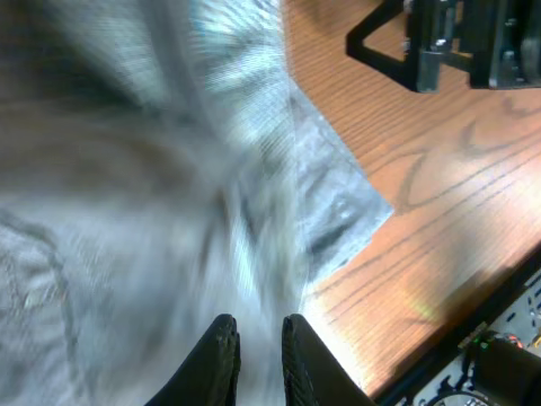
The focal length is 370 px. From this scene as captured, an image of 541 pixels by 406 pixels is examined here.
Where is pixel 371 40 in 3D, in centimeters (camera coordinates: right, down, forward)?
(8.1, -13.2, 29.6)

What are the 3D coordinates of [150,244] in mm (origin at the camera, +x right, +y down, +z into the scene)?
(-81, 28, 246)

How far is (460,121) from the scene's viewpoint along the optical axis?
0.366 m

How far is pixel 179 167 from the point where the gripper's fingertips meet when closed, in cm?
17.0

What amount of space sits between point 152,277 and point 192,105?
0.394 feet

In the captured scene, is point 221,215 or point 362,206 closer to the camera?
point 221,215

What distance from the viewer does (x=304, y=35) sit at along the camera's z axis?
0.898 feet

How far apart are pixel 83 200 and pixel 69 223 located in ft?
0.056

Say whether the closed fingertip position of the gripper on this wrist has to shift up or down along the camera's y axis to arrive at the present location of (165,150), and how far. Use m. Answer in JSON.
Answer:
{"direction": "up", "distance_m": 0.068}

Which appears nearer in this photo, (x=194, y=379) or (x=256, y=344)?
(x=194, y=379)

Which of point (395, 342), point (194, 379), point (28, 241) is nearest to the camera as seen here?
point (194, 379)

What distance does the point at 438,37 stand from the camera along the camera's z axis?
19.1 cm

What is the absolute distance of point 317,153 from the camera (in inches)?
10.70

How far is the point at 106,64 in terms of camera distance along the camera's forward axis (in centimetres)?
21.6

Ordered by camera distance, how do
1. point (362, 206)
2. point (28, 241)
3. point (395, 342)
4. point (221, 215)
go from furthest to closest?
point (395, 342)
point (362, 206)
point (221, 215)
point (28, 241)

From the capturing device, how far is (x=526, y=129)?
1.370 ft

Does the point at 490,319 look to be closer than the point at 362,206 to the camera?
No

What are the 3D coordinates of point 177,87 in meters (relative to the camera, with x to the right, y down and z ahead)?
(-0.060, -0.074, 0.234)

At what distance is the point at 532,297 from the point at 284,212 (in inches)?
13.63

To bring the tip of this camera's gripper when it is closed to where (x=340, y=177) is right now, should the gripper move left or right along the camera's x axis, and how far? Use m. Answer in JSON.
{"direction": "right", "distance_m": 0.056}

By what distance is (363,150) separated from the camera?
31.7cm

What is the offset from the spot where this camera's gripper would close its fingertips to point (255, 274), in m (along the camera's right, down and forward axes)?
(-0.009, 0.021, 0.187)

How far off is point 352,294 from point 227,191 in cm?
16.3

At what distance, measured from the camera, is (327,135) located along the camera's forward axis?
28.0 cm

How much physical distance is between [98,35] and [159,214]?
0.115 metres

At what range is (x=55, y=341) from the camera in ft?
0.757

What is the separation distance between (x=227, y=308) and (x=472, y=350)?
28.7cm
